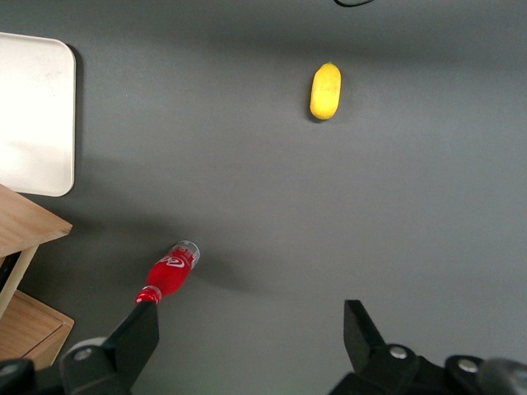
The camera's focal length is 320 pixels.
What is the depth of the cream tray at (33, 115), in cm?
55.4
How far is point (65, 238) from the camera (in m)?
0.595
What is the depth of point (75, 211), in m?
0.586
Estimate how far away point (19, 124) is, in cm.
55.9
